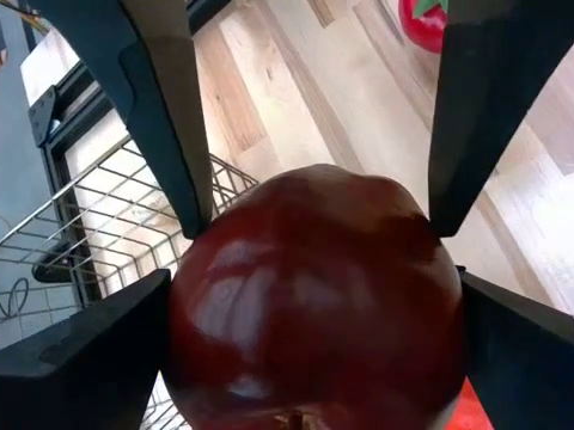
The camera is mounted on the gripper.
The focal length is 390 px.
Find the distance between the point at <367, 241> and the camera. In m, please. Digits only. 0.08
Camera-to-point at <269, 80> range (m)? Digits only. 0.36
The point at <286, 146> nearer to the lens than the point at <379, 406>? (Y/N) N
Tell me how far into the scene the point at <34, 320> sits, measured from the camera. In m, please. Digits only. 1.89
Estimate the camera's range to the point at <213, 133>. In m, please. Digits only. 0.39
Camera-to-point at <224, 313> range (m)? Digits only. 0.07
